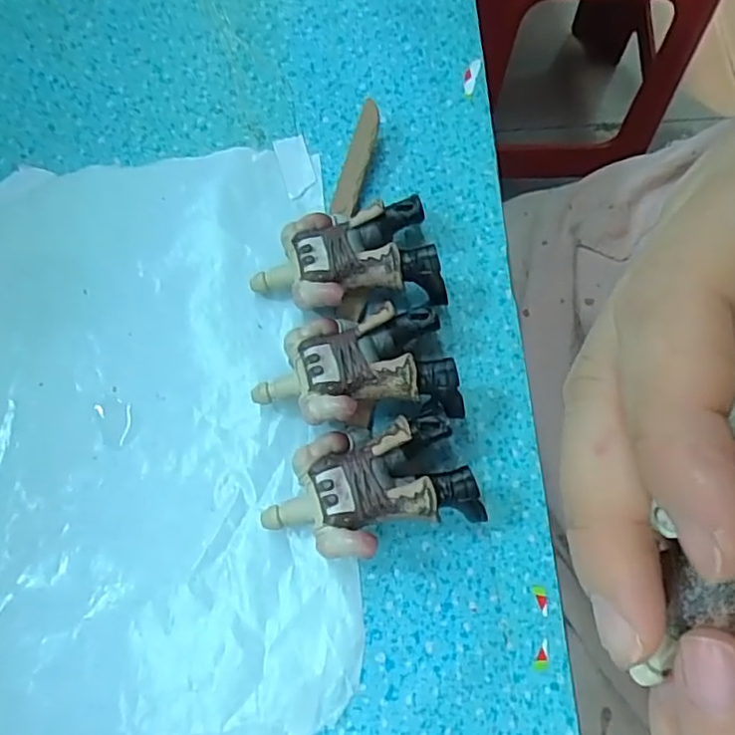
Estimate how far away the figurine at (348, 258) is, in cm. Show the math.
Edges: (249, 283), (442, 276)
Physical span ≈ 6.3 cm
Span in the image = √((442 - 249)² + (283 - 276)²) = 193 px
Focal length ≈ 620 px
Distance from the camera = focal length · physical span / span in the image = 620 · 6.3 / 193 = 20.2 cm
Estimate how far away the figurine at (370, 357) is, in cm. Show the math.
Edges: (251, 394), (459, 375)
Physical span ≈ 6.4 cm
Span in the image = √((459 - 251)² + (394 - 375)²) = 209 px
Distance from the camera = focal length · physical span / span in the image = 620 · 6.4 / 209 = 19.0 cm
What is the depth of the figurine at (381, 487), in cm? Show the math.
Edges: (263, 526), (467, 466)
Physical span ≈ 6.2 cm
Span in the image = √((467 - 263)² + (526 - 466)²) = 213 px
Distance from the camera = focal length · physical span / span in the image = 620 · 6.2 / 213 = 18.0 cm
